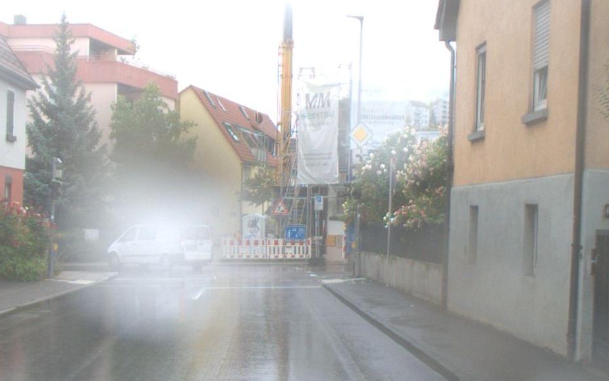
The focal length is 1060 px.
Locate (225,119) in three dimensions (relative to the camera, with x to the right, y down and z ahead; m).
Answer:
(-5.91, -5.05, 79.82)

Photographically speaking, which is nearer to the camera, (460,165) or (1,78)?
(460,165)

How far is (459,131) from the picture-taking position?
19.3 meters

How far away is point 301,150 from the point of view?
5187cm

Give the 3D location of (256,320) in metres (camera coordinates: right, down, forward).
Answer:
(-2.33, 5.94, 51.02)

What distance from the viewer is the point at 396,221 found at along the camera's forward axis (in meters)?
28.5

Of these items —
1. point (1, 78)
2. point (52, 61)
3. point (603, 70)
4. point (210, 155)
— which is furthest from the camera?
point (210, 155)

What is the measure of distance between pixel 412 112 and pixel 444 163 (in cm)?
2693

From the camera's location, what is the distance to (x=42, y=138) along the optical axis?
5388cm

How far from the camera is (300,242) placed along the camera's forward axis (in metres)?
50.7

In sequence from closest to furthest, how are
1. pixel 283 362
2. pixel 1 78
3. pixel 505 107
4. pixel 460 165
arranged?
pixel 505 107, pixel 460 165, pixel 1 78, pixel 283 362

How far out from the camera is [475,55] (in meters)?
18.2

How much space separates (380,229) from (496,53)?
49.2 feet

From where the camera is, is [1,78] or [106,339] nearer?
[1,78]

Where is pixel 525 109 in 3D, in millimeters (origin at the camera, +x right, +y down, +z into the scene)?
(3057, -1058, 14823)

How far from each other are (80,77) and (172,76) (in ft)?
29.8

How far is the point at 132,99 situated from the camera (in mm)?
67345

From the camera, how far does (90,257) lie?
51734mm

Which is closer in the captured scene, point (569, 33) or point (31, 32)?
point (569, 33)

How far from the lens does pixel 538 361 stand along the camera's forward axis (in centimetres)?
1190

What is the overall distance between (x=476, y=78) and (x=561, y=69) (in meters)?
5.12

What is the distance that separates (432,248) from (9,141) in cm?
1857

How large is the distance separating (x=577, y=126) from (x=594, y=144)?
67 centimetres
